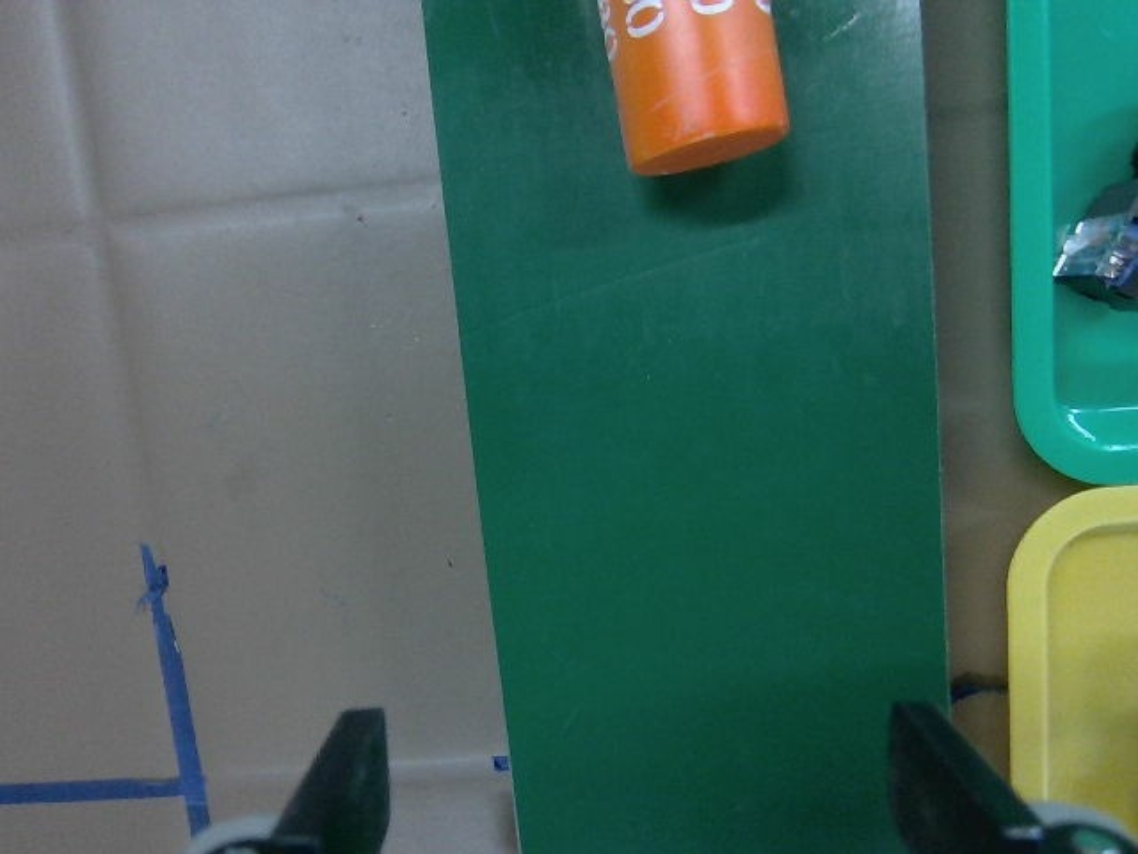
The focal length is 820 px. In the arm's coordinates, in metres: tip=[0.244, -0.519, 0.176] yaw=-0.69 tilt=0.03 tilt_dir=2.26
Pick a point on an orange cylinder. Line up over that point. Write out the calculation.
Orange cylinder: at (697, 72)
Where the gripper would land: (621, 576)
Error right in the image ≈ 0.020 m
Error up in the image ≈ 0.147 m
Image right, in the arm's axes = (cos(yaw), sin(yaw)) = (cos(-0.69), sin(-0.69)) = (0.771, -0.637)
Image up, in the arm's axes = (-sin(yaw), cos(yaw)) = (0.637, 0.771)
Move = error right × image right + error up × image up = 0.020 × (0.771, -0.637) + 0.147 × (0.637, 0.771) = (0.109, 0.101) m
Goal = tip + move = (0.244, -0.519) + (0.109, 0.101) = (0.353, -0.418) m
Length of the move = √(0.109² + 0.101²) = 0.149 m
Lined up before moving (within 0.02 m)? 0.149 ≥ 0.02, so no
